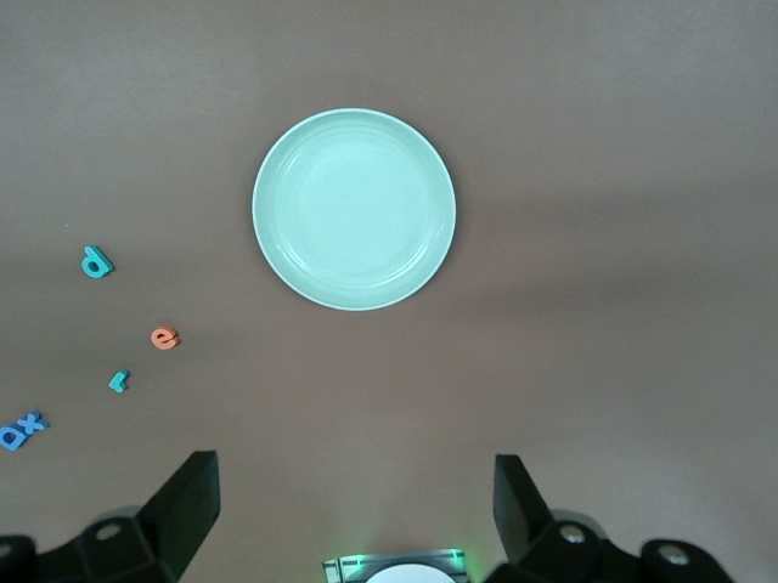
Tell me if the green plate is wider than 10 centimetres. Yes
